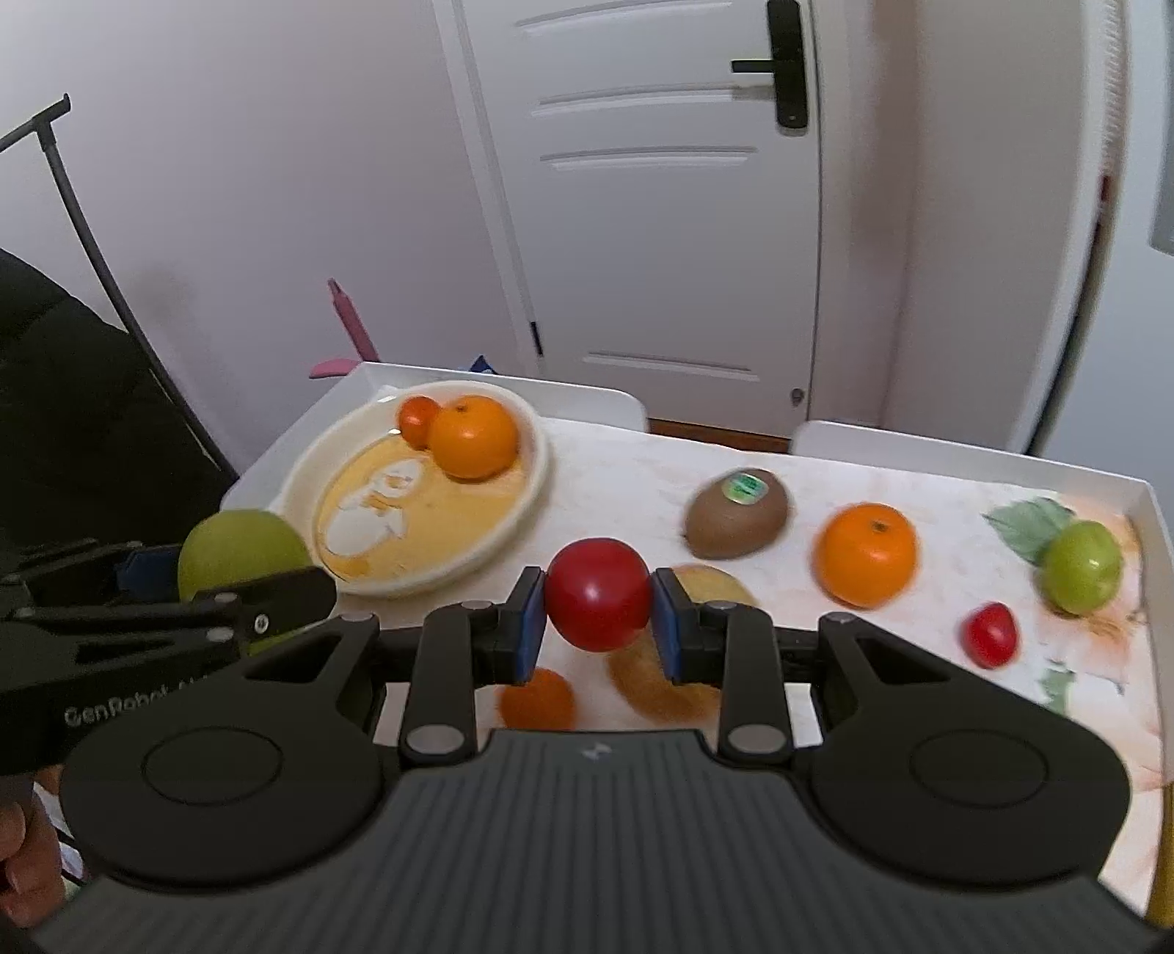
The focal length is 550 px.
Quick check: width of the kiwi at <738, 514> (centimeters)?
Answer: about 6.3 centimeters
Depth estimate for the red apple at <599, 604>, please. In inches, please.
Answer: about 5.1 inches
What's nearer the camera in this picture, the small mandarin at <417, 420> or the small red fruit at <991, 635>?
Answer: the small red fruit
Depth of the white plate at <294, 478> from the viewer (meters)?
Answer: about 0.361 meters
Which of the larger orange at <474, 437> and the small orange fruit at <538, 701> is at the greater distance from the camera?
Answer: the larger orange
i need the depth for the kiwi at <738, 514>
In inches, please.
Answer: about 11.2 inches
